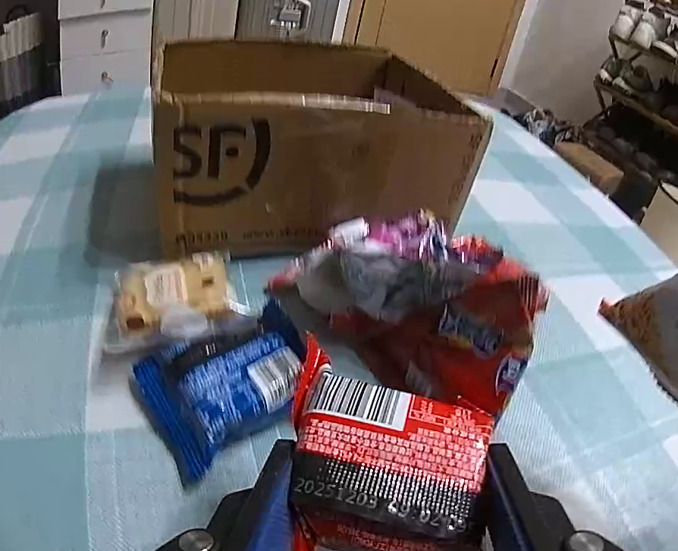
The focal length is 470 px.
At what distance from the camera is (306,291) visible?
0.283 metres

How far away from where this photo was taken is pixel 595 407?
0.248 meters

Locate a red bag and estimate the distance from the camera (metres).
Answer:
[442,328], 0.227 metres

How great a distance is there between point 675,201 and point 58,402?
1719 mm

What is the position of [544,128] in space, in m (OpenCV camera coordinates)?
(1.065, -0.815, 2.259)

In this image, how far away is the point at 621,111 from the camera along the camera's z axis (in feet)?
6.520

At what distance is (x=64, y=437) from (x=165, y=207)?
14.6 centimetres

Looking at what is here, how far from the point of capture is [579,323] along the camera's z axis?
31.1 centimetres

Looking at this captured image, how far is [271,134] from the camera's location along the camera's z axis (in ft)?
0.869

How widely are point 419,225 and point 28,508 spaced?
0.233 meters

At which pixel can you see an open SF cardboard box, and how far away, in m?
[312, 153], 0.281 m

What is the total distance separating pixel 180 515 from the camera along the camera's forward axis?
0.571 ft

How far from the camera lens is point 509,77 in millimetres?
3164

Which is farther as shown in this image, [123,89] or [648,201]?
[648,201]

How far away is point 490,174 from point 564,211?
3.59 inches

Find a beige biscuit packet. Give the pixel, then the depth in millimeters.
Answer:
(169,297), 235 millimeters

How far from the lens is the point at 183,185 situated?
0.268 meters

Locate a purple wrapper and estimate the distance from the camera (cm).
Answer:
(395,235), 22.6 cm

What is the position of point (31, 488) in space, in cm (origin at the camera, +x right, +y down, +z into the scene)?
(-14.8, 9.1, 16.7)

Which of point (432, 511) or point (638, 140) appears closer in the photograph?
point (432, 511)

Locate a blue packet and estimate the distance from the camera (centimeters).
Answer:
[222, 388], 19.9 centimeters

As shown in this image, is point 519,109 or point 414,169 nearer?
point 414,169
